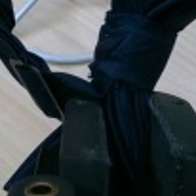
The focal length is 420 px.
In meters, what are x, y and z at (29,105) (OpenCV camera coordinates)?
(-0.050, 0.005, 0.299)

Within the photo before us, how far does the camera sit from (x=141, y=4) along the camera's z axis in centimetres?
9.6

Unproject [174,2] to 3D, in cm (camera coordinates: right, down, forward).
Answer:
(1.7, -2.1, 9.4)

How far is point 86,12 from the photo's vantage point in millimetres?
333

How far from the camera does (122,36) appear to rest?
98 mm

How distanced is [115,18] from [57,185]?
0.047 meters

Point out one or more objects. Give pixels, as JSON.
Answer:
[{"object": "bow tie", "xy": [134, 52]}]

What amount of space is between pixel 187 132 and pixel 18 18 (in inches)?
10.20

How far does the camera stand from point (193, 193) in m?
0.076

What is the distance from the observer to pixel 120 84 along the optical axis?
0.102m

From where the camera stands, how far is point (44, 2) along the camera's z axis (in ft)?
1.110

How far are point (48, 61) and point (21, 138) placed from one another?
6.3 centimetres

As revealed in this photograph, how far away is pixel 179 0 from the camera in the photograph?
9.3cm

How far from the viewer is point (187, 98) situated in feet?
0.979
